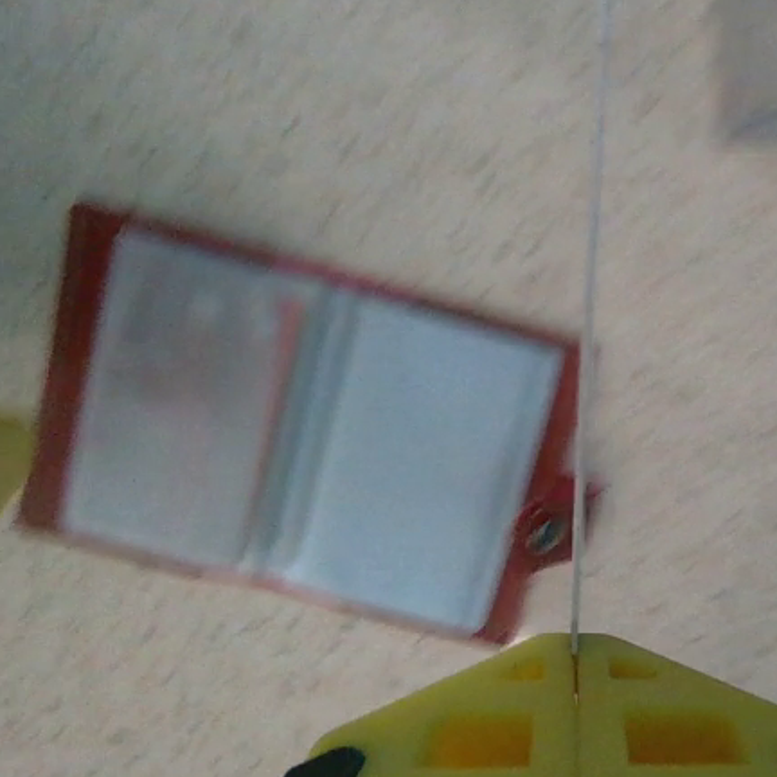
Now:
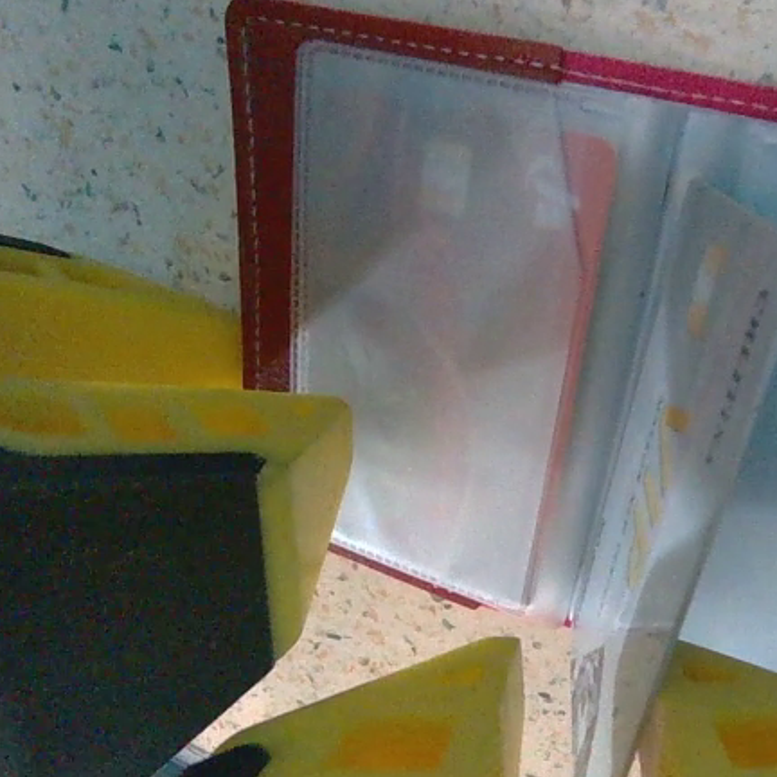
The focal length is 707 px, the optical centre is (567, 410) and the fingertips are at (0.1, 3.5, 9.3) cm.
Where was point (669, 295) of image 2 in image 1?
[328, 381]
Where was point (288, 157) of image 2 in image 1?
[96, 288]
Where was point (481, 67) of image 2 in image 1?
[227, 255]
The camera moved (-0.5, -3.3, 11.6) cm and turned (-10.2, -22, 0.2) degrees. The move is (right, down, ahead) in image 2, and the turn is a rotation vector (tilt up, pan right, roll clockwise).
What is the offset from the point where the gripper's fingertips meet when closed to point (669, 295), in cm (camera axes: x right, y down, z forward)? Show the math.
Match in image 1: (328, 381)
Lens distortion: too large to triangulate
Depth by eye ≈ 10.4 cm
Right of the camera = (x − centre x) × depth ÷ focal length = (669 − 567) × 10.4 ÷ 707 = 1.5 cm
Down from the camera = (y − centre y) × depth ÷ focal length = (295 − 410) × 10.4 ÷ 707 = -1.7 cm
From the fingertips = (right, down, depth) − fingertips = (1.5, -1.7, 10.4) − (0.1, 3.5, 9.3) = (1.4, -5.2, 1.1) cm
Is that point where the fingertips would close? no
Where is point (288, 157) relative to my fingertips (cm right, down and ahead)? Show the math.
Match in image 1: (96, 288)
Lens distortion: small
Corrected for the turn = (96, 288) rotated by (10.2, 22, -0.2) degrees = (409, 183)
Parallax in x = 409 − 288 = 121 px
Pixels from centre = 409 − 567 = -158 px
Depth = (focal length × move right − pixels from centre × move ahead) ÷ parallax = (707 × (-0.5) − (-158) × 11.6) ÷ 121 = (-353.5 − (-1832.8)) ÷ 121 = 1479.3 ÷ 121 = 12.2 cm
Right of the camera = (x − centre x) × depth ÷ focal length = (288 − 567) × 12.2 ÷ 707 = -4.8 cm
Down from the camera = (y − centre y) × depth ÷ focal length = (157 − 410) × 12.2 ÷ 707 = -4.4 cm
From the fingertips = (right, down, depth) − fingertips = (-4.8, -4.4, 12.2) − (0.1, 3.5, 9.3) = (-4.9, -7.9, 2.9) cm
Is that point where the fingertips would close? no
